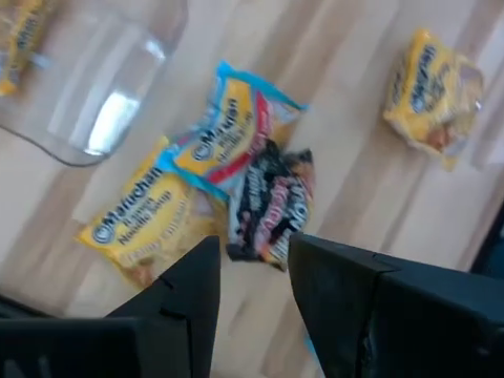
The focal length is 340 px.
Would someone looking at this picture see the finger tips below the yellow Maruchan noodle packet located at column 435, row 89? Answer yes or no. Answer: yes
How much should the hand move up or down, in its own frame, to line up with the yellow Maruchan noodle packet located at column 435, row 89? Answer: up 0.034 meters
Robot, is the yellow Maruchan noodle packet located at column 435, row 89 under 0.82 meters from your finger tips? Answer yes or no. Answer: yes
